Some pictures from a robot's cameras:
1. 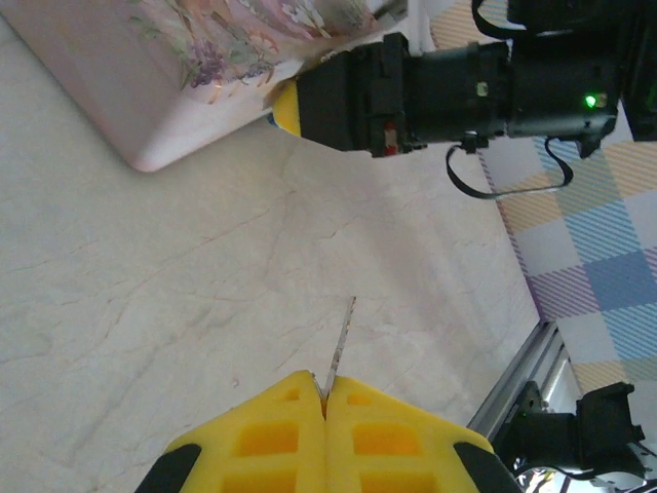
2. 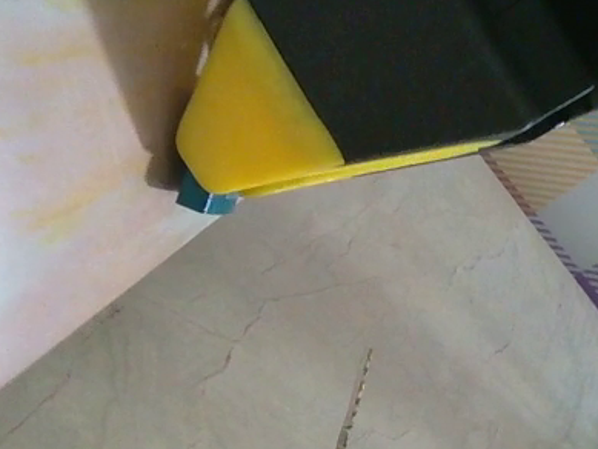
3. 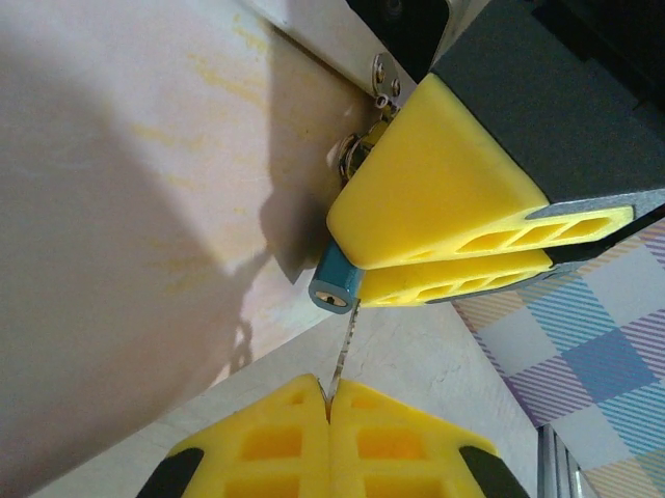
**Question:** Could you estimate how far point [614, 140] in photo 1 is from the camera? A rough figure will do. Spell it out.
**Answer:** Sixty-four centimetres.

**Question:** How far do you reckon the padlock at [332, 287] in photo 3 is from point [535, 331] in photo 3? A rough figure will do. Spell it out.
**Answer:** Sixty-four centimetres.

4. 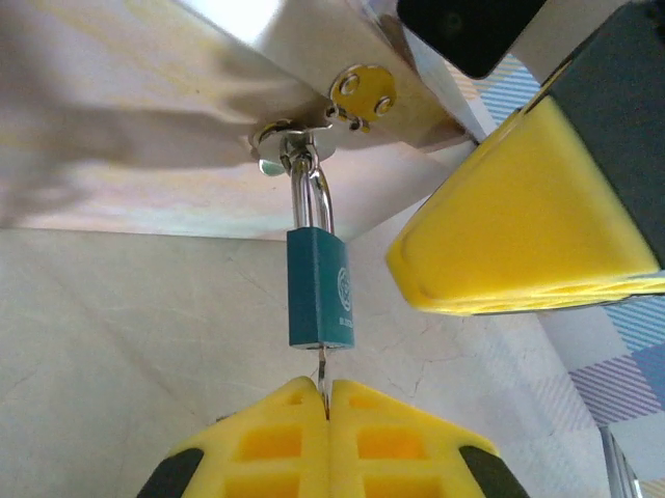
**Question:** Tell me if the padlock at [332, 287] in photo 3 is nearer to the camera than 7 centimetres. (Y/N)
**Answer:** N.

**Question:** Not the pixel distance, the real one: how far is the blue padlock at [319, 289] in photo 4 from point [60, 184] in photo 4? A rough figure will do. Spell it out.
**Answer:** Six centimetres.

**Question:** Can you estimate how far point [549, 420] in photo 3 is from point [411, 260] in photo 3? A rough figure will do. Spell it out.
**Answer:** Seventy centimetres.

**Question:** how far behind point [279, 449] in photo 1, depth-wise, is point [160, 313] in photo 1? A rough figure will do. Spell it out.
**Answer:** Sixteen centimetres.

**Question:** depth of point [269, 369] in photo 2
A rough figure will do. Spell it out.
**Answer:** Twenty-eight centimetres.

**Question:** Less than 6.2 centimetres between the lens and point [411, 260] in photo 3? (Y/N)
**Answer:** N.

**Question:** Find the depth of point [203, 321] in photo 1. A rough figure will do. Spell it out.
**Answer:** Twenty-five centimetres.

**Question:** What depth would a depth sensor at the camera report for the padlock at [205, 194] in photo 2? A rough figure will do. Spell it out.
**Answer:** Thirteen centimetres.

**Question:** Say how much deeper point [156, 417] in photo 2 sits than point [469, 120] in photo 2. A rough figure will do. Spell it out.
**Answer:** Thirteen centimetres.

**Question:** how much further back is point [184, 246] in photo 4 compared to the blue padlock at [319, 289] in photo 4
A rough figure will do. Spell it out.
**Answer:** Five centimetres.

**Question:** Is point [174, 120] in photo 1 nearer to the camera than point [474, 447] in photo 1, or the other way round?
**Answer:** Point [474, 447] in photo 1.

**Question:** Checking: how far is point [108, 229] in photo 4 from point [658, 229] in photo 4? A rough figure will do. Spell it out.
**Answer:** Twelve centimetres.

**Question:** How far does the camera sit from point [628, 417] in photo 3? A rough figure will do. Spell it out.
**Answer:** Fifty-nine centimetres.

